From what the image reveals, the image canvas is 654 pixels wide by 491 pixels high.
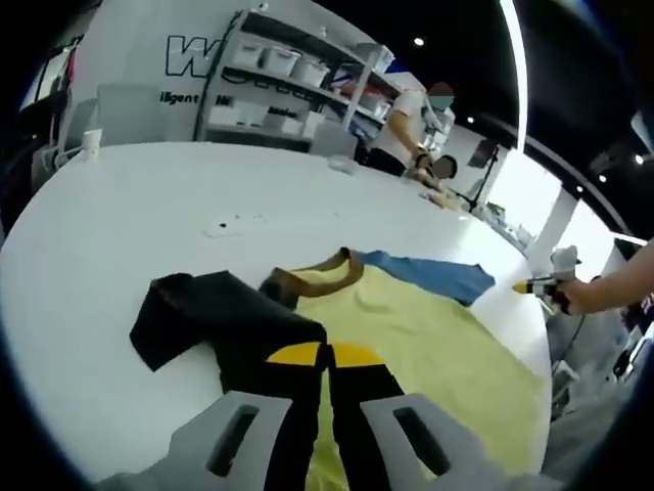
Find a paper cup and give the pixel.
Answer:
(92, 141)

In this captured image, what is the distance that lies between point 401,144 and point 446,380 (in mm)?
1437

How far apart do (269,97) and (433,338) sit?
2.668 meters

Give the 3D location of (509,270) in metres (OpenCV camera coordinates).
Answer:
(0.709, 0.100, 0.644)

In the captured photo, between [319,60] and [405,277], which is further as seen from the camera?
[319,60]

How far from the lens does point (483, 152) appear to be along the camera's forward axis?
1546mm

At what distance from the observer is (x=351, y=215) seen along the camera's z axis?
0.469 m

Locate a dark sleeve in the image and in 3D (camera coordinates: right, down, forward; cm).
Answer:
(215, 319), at (-7.6, 4.9, 12.2)

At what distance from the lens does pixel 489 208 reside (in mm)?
2983

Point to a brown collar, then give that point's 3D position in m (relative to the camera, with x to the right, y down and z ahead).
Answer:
[329,265], at (-0.002, 0.026, 0.281)

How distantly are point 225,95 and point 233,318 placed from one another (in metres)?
2.471

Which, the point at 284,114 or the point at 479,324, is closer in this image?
the point at 479,324

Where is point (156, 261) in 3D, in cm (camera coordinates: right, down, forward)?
(-18.8, 1.7, 17.9)

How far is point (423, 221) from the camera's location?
667 millimetres

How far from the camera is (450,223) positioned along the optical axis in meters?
0.829

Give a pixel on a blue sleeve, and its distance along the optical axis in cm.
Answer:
[429, 276], 35.2 cm

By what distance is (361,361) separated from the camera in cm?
8.6

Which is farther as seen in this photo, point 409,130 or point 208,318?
point 409,130

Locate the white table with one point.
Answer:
(92, 235)

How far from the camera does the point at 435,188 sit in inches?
70.61

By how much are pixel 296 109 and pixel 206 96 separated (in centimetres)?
115.7

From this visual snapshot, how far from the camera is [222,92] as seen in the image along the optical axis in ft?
5.374
